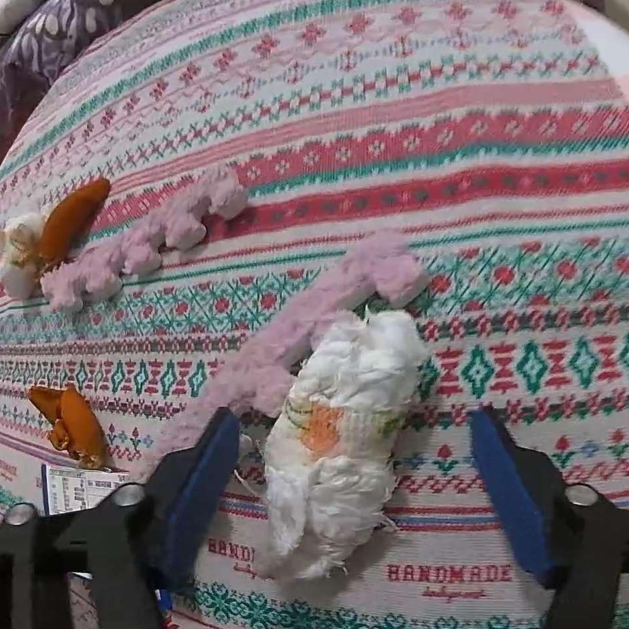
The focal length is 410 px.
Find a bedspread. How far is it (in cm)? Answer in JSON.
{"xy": [422, 79], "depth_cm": 16.7}
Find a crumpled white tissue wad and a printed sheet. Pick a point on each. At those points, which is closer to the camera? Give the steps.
Crumpled white tissue wad: at (343, 442), depth ≈ 10.6 cm
Printed sheet: at (83, 485), depth ≈ 14.0 cm
Compare the depths: 10.6 < 14.0
Closer to the camera: crumpled white tissue wad
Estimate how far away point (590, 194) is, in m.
0.129
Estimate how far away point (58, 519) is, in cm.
6.4
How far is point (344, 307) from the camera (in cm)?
13.8
